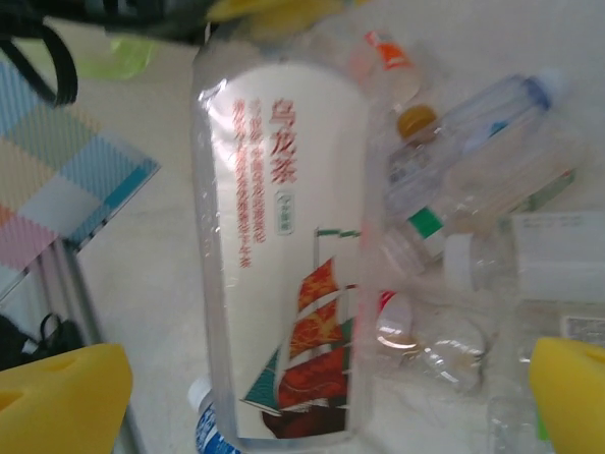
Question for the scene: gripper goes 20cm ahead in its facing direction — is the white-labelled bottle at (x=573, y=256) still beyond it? no
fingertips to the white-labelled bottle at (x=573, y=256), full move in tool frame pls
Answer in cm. right: 15.2cm, down: 5.9cm, forward: 13.8cm
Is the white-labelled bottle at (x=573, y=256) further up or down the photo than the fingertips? up
